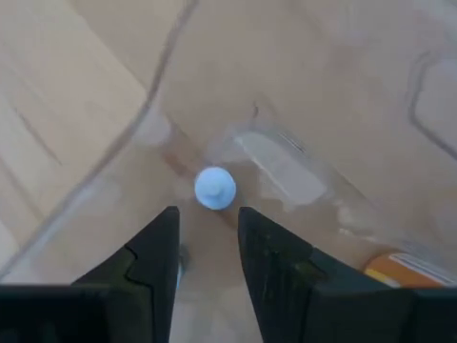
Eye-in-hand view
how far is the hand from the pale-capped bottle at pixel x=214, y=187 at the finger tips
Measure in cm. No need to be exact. 5
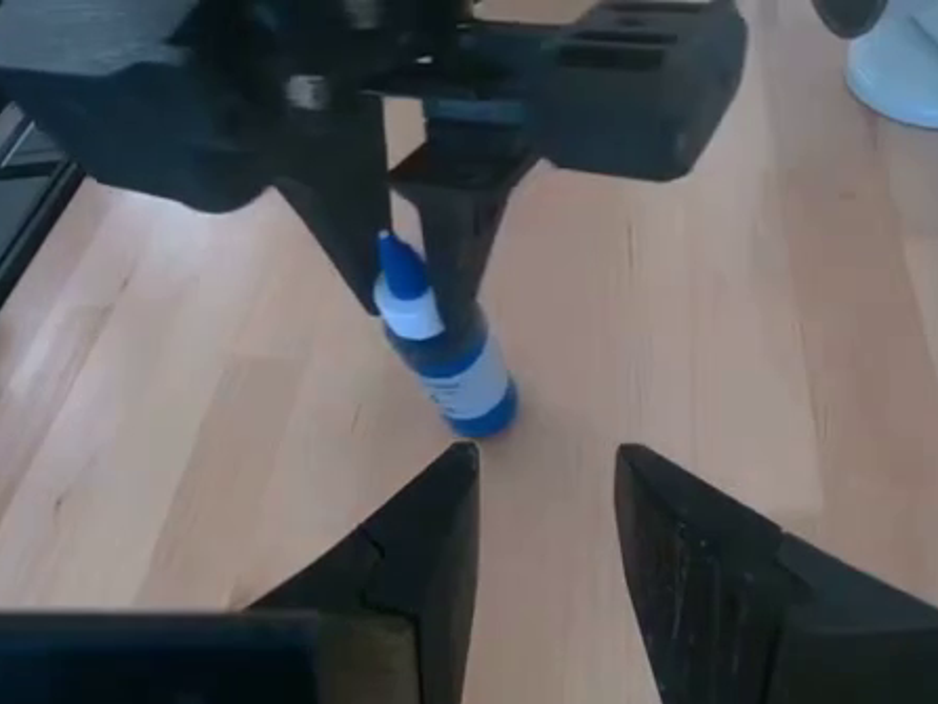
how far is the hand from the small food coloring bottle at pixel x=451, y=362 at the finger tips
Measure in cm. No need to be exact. 14
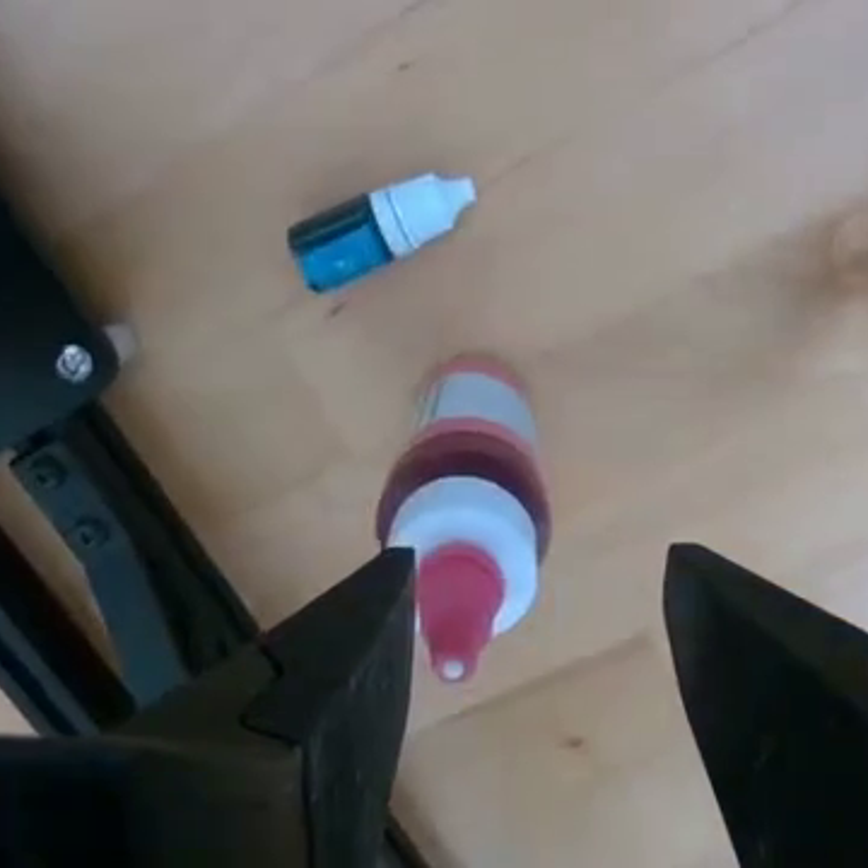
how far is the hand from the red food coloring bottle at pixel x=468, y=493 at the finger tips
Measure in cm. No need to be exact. 4
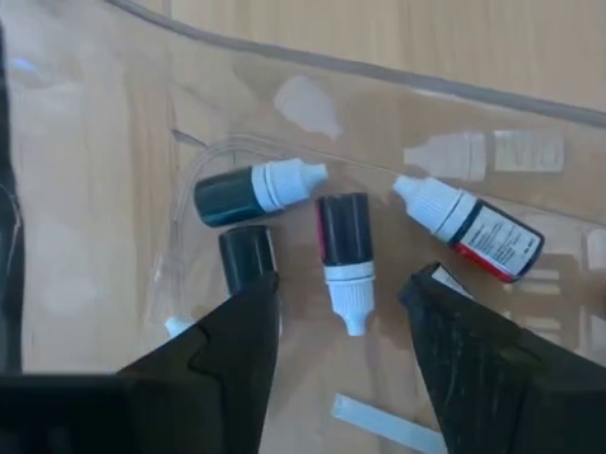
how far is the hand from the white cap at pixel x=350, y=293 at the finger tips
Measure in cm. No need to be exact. 3
